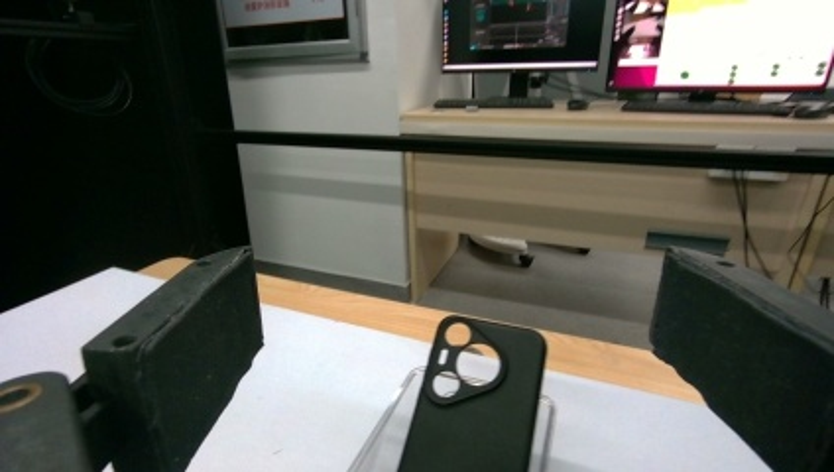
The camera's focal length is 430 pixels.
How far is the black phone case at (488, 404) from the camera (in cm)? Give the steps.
Actual size ≈ 7.5 cm
Opposite edges: (419, 391), (535, 413)
Apparent size = √((535 − 419)² + (413 − 391)²) = 118 px
Depth = focal length × actual size ÷ apparent size = 430 × 7.5 ÷ 118 = 27.3 cm
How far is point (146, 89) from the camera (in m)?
1.48
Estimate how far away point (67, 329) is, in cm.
49.8
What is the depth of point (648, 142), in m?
1.18
